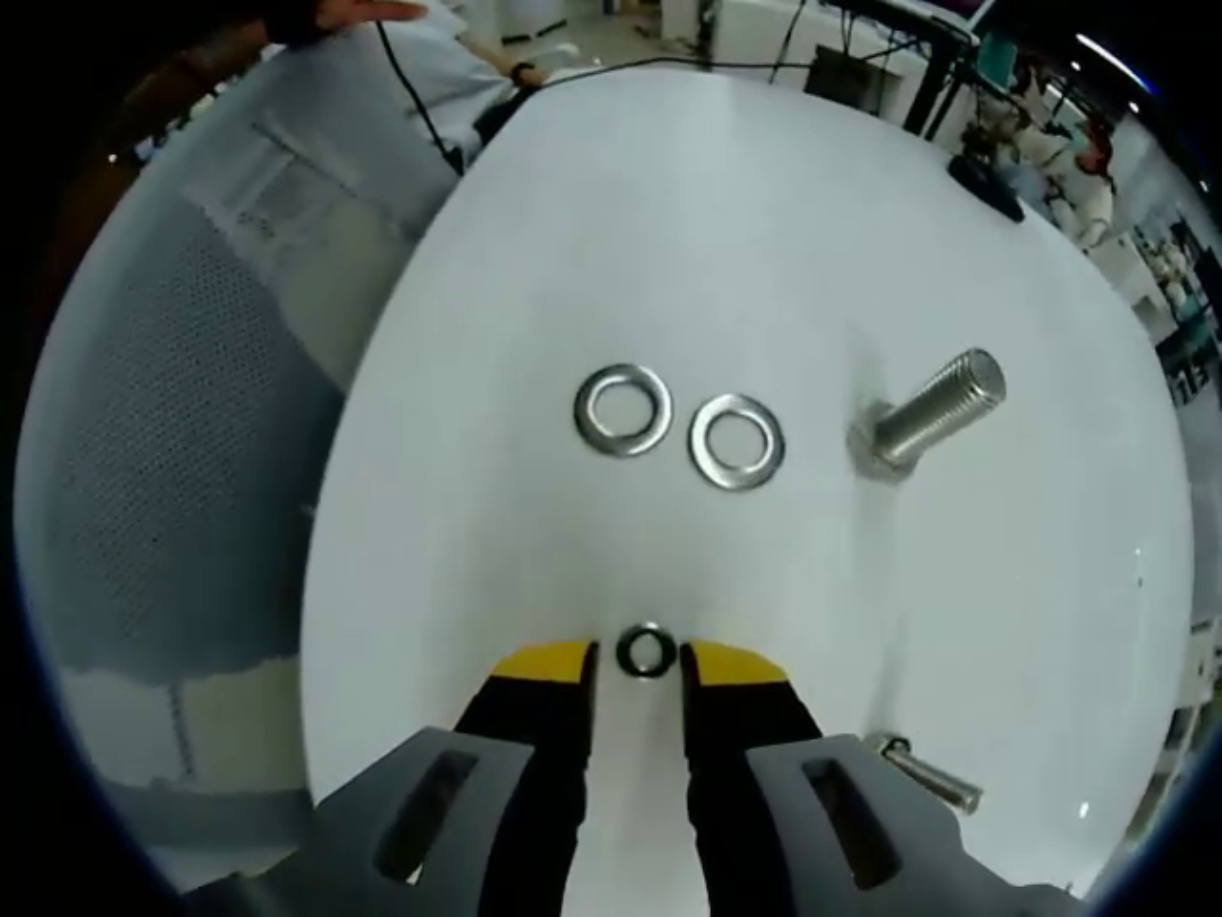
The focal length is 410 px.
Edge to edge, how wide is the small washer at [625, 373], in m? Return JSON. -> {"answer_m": 0.034}
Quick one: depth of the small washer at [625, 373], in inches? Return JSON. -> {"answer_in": 5.7}
